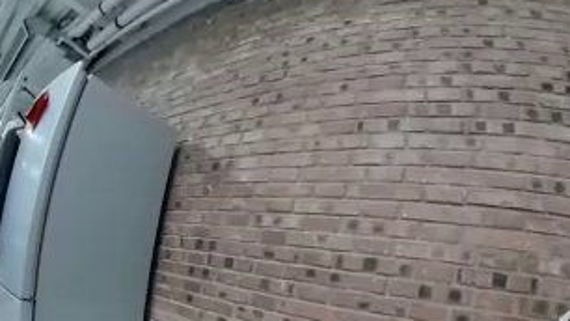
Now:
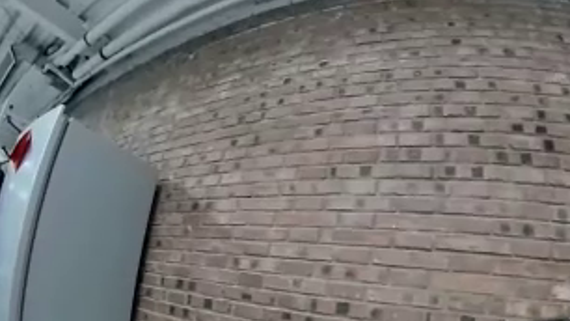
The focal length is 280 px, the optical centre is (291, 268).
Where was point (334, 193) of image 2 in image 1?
[361, 147]
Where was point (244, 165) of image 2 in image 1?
[267, 122]
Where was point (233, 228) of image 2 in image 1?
[255, 186]
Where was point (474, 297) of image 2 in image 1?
[506, 254]
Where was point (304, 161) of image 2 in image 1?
[329, 116]
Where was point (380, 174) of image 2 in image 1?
[409, 128]
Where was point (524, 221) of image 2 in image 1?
[556, 178]
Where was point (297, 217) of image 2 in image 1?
[322, 172]
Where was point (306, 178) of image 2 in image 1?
[331, 133]
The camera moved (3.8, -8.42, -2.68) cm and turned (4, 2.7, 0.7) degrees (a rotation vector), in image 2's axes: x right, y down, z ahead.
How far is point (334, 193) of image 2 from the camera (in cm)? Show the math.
In image 1: (361, 147)
Lens distortion: too large to triangulate
Depth by eye ~ 96.2 cm
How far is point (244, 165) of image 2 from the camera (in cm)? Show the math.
In image 1: (267, 122)
Lens distortion: too large to triangulate
Depth by eye ~ 113.6 cm
